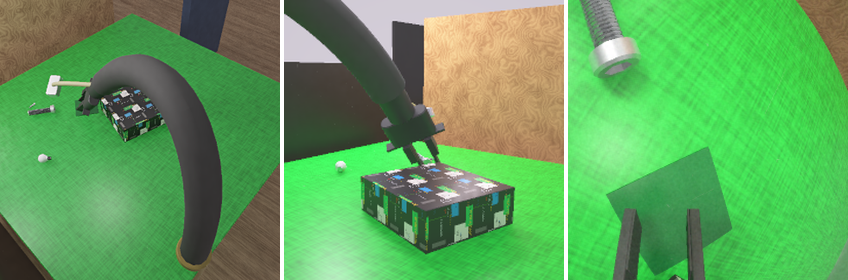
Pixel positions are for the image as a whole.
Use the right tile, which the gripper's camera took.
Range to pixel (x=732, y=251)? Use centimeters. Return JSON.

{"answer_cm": 17.4}

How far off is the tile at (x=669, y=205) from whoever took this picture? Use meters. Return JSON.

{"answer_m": 0.135}

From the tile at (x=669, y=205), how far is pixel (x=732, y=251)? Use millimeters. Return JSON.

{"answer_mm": 95}

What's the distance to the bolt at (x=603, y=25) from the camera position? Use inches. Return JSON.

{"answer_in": 3.4}

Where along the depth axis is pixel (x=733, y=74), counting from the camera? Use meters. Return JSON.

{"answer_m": 0.166}

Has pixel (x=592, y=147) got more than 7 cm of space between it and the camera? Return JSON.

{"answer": true}

